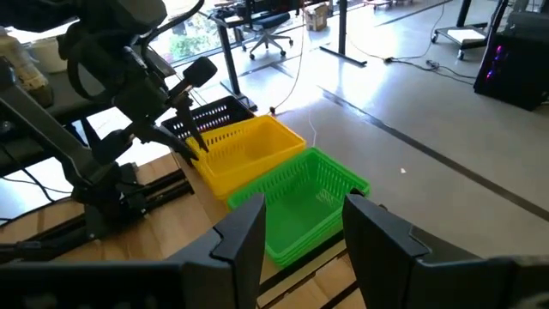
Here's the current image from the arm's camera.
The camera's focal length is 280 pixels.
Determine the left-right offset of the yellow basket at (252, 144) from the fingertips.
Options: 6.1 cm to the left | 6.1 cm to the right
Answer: 6.1 cm to the left
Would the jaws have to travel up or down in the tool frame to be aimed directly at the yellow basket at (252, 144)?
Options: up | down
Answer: down
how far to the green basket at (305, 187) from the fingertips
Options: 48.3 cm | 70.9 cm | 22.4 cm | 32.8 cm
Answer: 32.8 cm
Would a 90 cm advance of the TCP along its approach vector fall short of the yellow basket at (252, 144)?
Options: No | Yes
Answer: No
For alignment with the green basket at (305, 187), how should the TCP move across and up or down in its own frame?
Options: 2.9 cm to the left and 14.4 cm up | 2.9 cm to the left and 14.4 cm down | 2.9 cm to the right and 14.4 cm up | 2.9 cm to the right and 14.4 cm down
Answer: 2.9 cm to the right and 14.4 cm down
